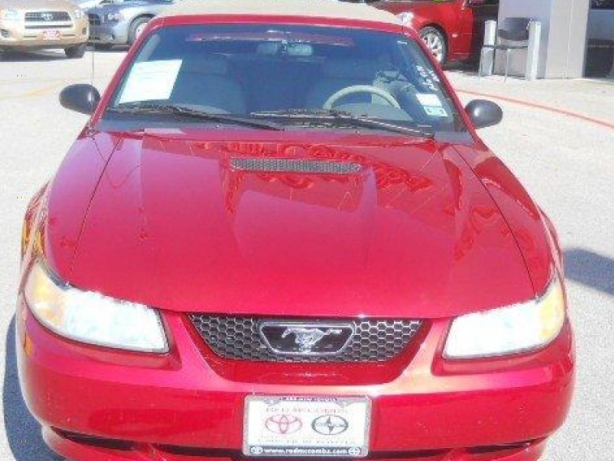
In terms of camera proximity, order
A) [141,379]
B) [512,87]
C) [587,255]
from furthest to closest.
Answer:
[512,87] → [587,255] → [141,379]

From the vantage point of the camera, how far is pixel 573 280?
575cm

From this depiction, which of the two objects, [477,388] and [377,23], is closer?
[477,388]

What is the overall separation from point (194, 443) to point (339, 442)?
40 centimetres

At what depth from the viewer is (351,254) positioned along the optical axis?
2.93 meters

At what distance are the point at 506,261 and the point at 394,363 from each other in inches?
20.6

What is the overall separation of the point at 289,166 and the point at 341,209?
16.7 inches

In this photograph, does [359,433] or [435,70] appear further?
[435,70]

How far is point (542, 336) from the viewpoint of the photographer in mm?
2940

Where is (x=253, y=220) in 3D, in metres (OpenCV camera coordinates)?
(-0.17, -0.03, 3.08)

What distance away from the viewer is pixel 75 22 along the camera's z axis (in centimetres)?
1823

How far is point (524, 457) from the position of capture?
296 centimetres

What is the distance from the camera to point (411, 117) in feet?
14.2

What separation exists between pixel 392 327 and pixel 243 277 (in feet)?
1.47

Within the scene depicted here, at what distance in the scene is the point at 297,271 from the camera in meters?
2.83

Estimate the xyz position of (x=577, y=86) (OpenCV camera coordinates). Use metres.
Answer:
(3.91, -2.09, 14.34)

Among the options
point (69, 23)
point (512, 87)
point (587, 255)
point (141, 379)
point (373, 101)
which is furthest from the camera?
point (69, 23)

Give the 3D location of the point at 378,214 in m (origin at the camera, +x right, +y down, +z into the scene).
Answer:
(0.23, -0.05, 3.18)

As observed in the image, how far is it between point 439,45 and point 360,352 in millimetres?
14282

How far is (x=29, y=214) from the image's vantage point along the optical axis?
12.7 feet

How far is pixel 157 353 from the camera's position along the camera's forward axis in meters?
2.74

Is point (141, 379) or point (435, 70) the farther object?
point (435, 70)

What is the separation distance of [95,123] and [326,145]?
3.33 ft
